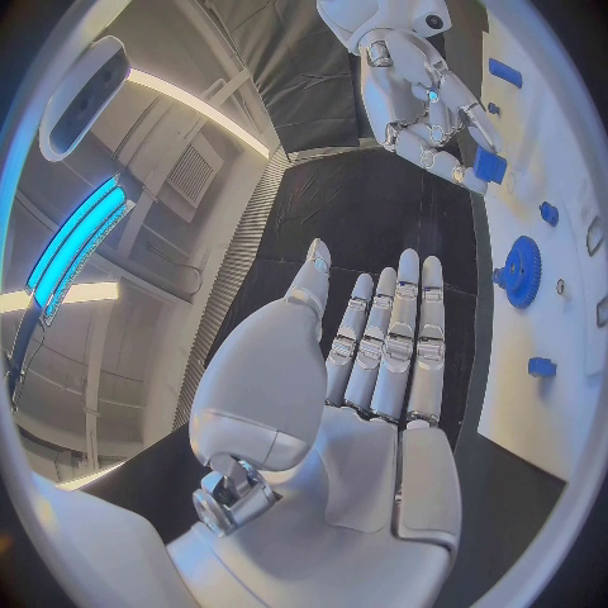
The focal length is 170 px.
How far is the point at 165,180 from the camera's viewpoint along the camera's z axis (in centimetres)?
142.0

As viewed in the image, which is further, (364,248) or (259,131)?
(259,131)

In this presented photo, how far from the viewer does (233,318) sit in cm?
114.6

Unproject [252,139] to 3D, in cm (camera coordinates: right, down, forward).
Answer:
(-56.5, -139.9, 143.2)

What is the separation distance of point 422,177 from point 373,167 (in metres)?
0.32

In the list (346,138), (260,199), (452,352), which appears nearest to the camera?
(452,352)

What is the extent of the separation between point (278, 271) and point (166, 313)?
156.7cm

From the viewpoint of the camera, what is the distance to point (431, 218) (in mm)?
634

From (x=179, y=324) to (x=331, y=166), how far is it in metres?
1.97

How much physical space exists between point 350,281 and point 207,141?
8.027ft

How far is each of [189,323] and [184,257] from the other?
76.8 cm

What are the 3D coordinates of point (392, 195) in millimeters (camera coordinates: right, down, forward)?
(457, -472, 778)

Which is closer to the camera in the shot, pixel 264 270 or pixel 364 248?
pixel 364 248

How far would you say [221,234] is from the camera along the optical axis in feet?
5.71

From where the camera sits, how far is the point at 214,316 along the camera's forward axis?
4.506 feet

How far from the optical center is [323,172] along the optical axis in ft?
3.60

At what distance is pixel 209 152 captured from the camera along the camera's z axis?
1.76m

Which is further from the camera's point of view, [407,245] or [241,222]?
[241,222]

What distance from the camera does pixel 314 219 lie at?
3.330ft

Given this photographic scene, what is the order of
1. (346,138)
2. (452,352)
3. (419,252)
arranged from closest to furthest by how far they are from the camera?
(452,352) < (419,252) < (346,138)

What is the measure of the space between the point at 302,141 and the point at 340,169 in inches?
16.11

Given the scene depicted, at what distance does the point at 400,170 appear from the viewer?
784mm

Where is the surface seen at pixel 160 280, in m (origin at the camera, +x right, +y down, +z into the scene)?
(-1.726, -0.242, 1.583)
